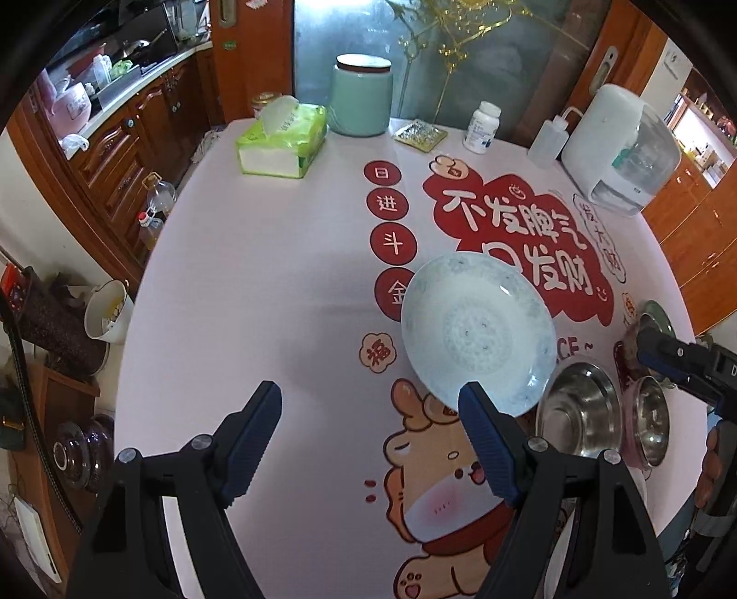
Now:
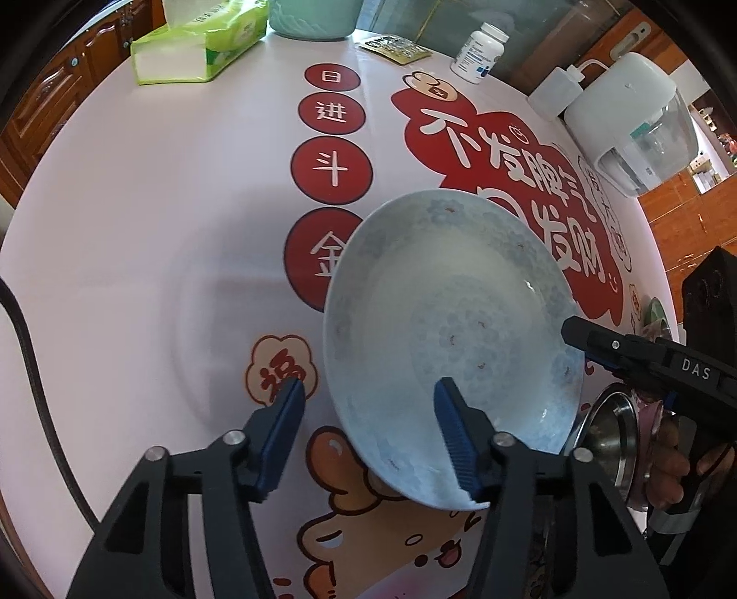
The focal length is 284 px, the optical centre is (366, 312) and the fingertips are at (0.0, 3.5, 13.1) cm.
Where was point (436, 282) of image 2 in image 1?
[455, 302]
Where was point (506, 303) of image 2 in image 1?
[499, 312]
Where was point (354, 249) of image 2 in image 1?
[411, 289]
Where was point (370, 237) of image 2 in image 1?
[418, 282]
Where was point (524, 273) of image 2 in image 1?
[511, 294]
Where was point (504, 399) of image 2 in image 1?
[501, 367]
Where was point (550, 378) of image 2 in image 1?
[534, 355]
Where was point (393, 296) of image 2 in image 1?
[432, 311]
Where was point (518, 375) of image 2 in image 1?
[510, 353]
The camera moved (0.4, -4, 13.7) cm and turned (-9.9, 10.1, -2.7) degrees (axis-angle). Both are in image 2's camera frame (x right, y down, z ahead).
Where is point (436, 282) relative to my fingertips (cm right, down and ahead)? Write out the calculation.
Match in image 1: (455, 302)
Lens distortion: too large to triangulate
Depth ≈ 16.2 cm
Right of the camera = (x − centre x) × depth ÷ focal length = (436 − 366) × 16.2 ÷ 284 = 4.0 cm
Down from the camera = (y − centre y) × depth ÷ focal length = (282 − 312) × 16.2 ÷ 284 = -1.7 cm
From the fingertips = (right, down, depth) − fingertips = (4.0, -1.7, 16.2) − (0.0, 3.5, 13.1) = (4.0, -5.2, 3.1) cm
Between the fingers? no
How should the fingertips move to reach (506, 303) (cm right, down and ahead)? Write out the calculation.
Match in image 1: (499, 312)
Lens distortion: too large to triangulate
Depth ≈ 17.4 cm
Right of the camera ≈ 9.4 cm
Down from the camera ≈ -0.6 cm
From the fingertips = (right, down, depth) − fingertips = (9.4, -0.6, 17.4) − (0.0, 3.5, 13.1) = (9.4, -4.1, 4.3) cm
Between the fingers? no
